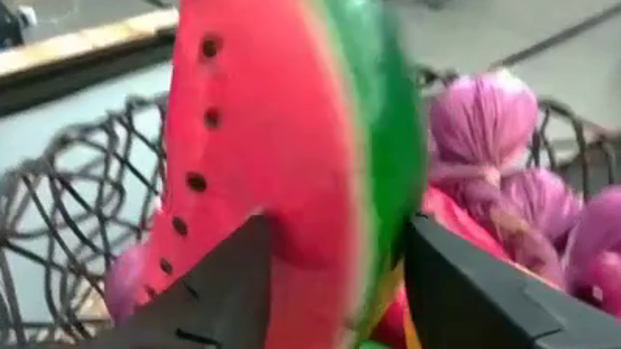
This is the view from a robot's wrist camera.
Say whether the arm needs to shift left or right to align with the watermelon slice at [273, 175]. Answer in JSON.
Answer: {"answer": "left"}
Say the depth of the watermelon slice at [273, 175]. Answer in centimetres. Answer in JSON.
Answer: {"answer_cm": 9.6}
